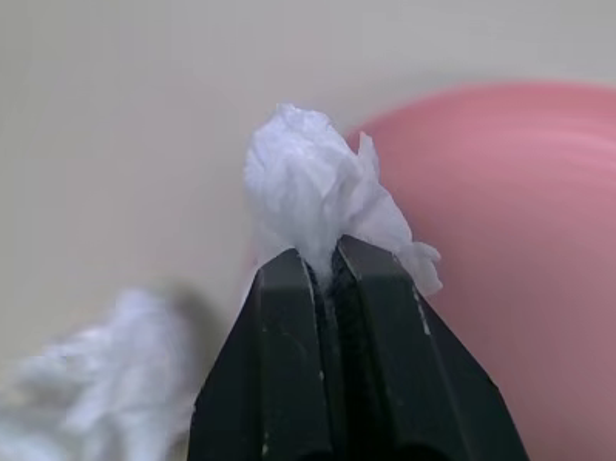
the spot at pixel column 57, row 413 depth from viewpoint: 0.146 metres
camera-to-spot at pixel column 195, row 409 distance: 0.063 metres
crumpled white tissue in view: true
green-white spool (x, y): green-white spool not found
